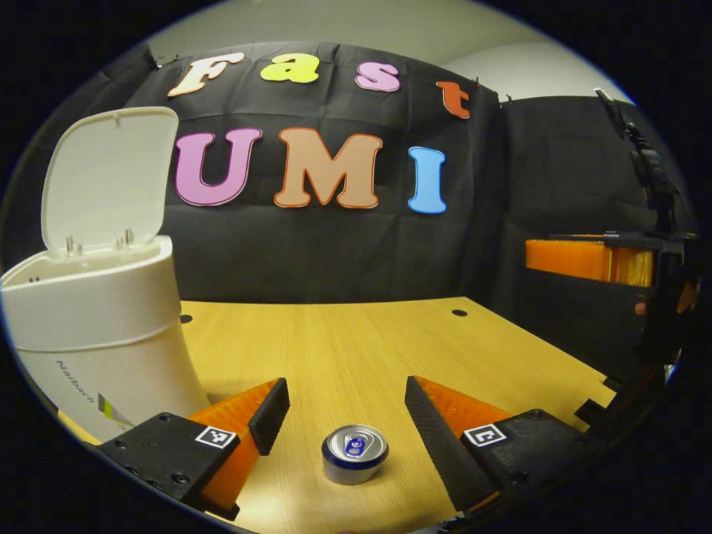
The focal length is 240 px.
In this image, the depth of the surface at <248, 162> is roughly 0.63 metres.
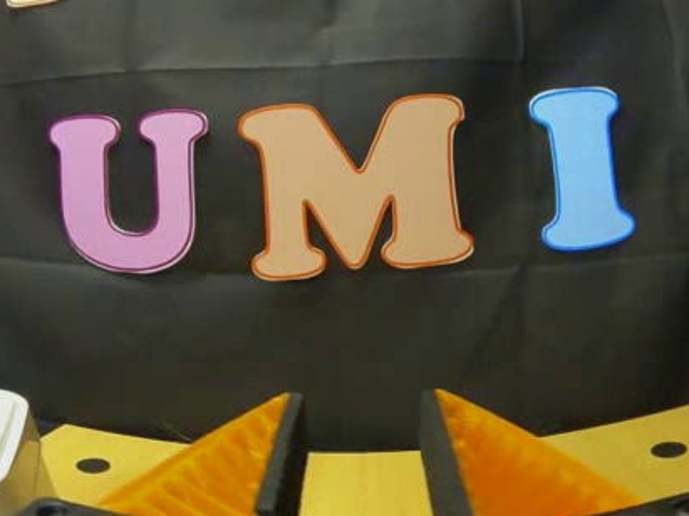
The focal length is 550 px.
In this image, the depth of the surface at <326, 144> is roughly 0.79 metres.
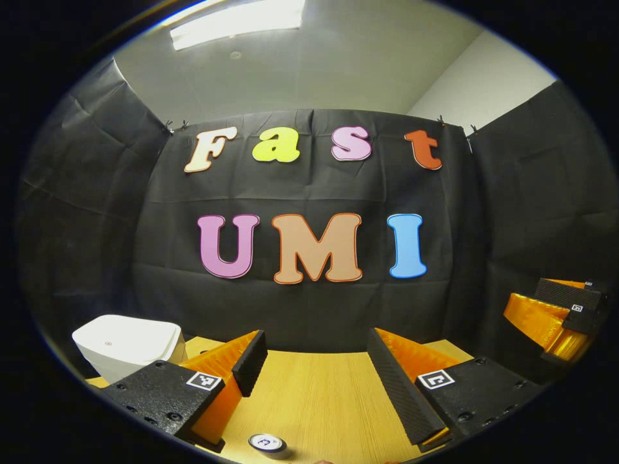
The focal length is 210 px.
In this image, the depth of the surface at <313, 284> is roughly 0.78 metres.
